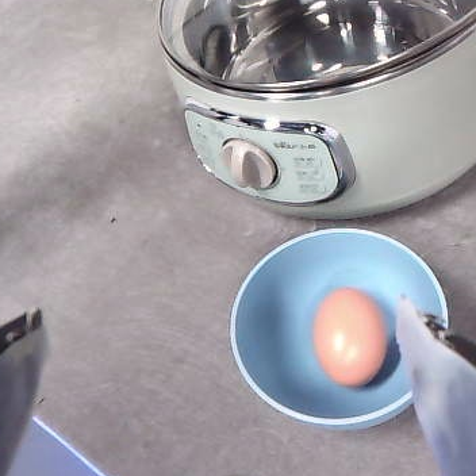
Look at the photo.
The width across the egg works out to 4.3cm.
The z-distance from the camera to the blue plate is 37.1cm.
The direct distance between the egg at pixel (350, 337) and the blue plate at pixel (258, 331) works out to 5.6cm.
